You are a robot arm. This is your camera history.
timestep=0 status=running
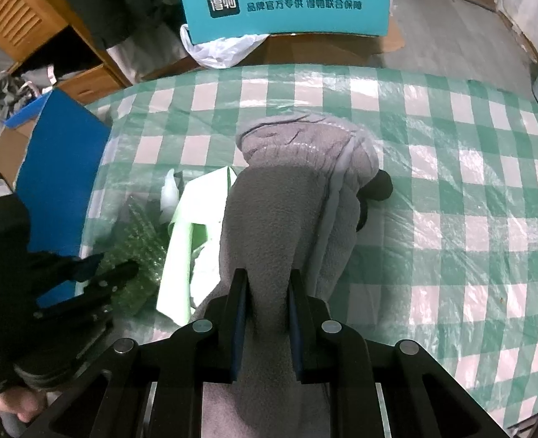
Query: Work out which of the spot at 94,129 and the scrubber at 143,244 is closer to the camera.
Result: The scrubber at 143,244
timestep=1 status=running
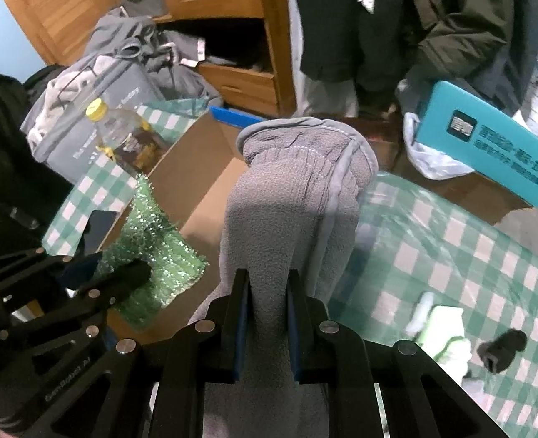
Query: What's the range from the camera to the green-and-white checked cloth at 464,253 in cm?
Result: About 27.9 centimeters
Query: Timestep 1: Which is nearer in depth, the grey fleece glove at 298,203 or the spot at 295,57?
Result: The grey fleece glove at 298,203
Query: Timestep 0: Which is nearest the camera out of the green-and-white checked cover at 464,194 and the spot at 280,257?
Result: The spot at 280,257
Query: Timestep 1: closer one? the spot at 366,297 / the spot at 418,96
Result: The spot at 366,297
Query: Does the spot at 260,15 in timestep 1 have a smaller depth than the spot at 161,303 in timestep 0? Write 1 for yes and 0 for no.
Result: 0
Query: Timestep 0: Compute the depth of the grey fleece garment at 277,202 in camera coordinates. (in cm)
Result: About 12.5 centimeters
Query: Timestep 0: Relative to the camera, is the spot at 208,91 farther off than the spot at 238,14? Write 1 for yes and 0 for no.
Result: 0
